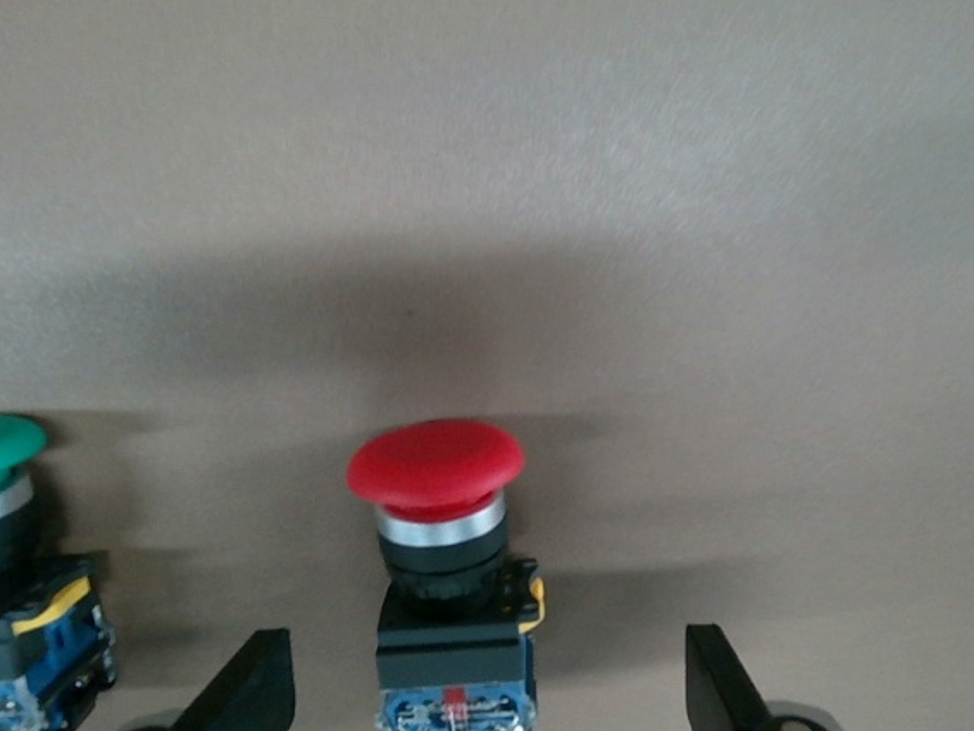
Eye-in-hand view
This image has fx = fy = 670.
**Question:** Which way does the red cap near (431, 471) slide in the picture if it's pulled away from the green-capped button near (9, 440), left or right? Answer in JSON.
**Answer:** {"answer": "right"}

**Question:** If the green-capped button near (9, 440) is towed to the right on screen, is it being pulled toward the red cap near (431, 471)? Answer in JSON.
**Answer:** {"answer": "yes"}

